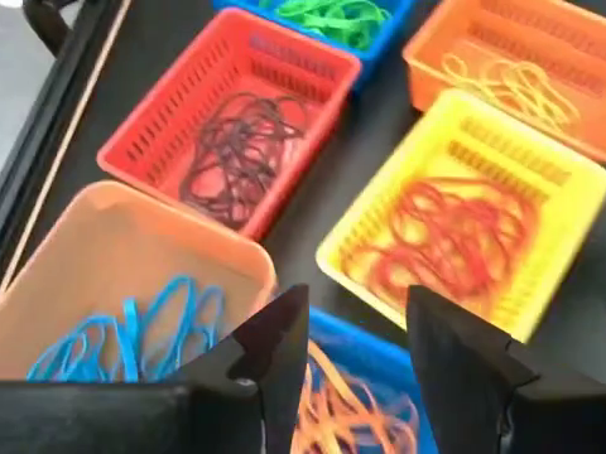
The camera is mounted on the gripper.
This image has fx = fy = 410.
Q1. Which of these is closer to the viewer: point (308,384) or the baskets at (470,227)? Use a full sentence.
A1. Comparing point (308,384) with the baskets at (470,227), the nearer to the camera is point (308,384).

Q2. Work out how far the baskets at (470,227) is from point (332,356). Tell me briefly.
A2. Straight-line distance, the baskets at (470,227) to point (332,356): 13.1 cm.

Q3. Depth estimate for point (332,356), please. Use a full sentence.
A3. In camera coordinates, point (332,356) has a depth of 25.3 cm.

Q4. Is it the case that point (393,406) lies farther from the camera than point (92,114)?
A4. No

